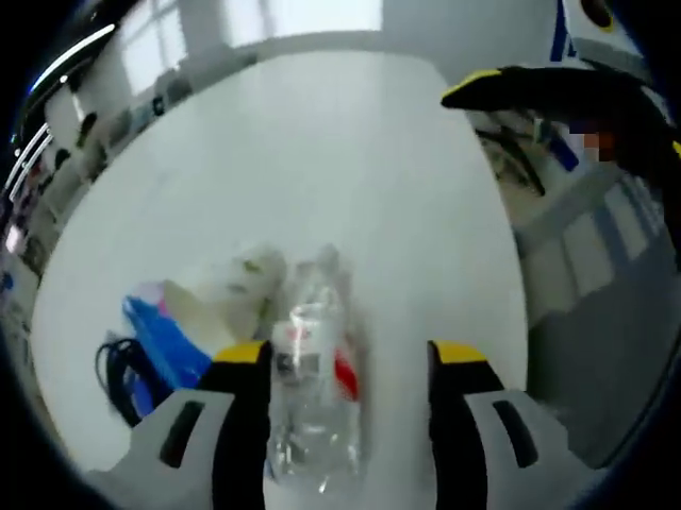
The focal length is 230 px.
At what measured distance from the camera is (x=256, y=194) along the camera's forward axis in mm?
257

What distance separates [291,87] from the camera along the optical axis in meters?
0.542

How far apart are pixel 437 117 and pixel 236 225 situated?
43.5cm

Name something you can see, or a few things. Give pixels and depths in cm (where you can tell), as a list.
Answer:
- black cable (112, 367)
- white table (351, 159): 29.2 cm
- paper cup (229, 303): 11.2 cm
- blue packet (160, 340)
- clear plastic bottle (314, 393)

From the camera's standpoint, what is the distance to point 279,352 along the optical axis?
0.114 metres

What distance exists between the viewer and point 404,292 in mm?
185

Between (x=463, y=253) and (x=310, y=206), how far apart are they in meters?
0.168

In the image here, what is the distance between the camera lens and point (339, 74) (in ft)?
2.028

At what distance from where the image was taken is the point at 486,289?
7.18 inches

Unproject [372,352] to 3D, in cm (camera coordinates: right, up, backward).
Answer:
(1.9, -7.7, -15.8)

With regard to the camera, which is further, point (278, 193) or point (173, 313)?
point (278, 193)

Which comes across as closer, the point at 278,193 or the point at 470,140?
the point at 278,193

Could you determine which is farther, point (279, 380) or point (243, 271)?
point (243, 271)

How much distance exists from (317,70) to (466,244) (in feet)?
2.949

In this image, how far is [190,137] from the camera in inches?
15.59

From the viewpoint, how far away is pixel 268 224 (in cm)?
22.9

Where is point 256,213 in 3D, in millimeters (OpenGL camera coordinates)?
(-104, 42, -240)
